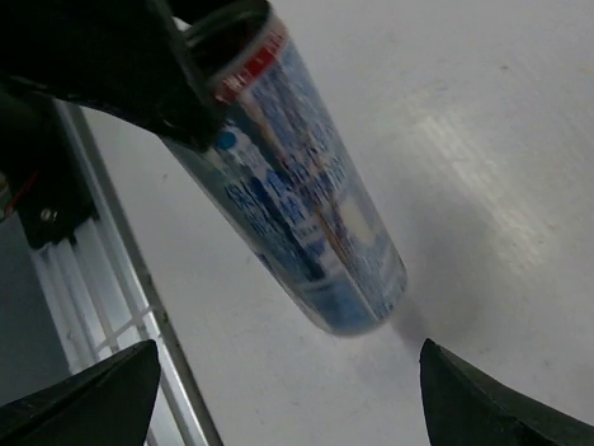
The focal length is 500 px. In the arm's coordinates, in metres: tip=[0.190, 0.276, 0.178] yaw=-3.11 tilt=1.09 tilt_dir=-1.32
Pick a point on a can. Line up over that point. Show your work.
Can: pixel (297, 183)
Going straight down, the gripper lands at: (406, 365)
Offset right in the image ~ -0.001 m
Offset up in the image ~ 0.057 m
Image right, in the arm's axes = (cos(yaw), sin(yaw)) = (cos(-3.11), sin(-3.11)) = (-1.000, -0.032)
Image up, in the arm's axes = (-sin(yaw), cos(yaw)) = (0.032, -1.000)
Move = offset right * image right + offset up * image up = -0.001 * (-1.000, -0.032) + 0.057 * (0.032, -1.000) = (0.003, -0.057) m
New position = tip + move = (0.190, 0.276) + (0.003, -0.057) = (0.193, 0.219) m
Length of the move = sqrt(0.003**2 + (-0.057)**2) = 0.057 m
Lined up to begin with (within 0.02 m)? 0.057 >= 0.02, so no
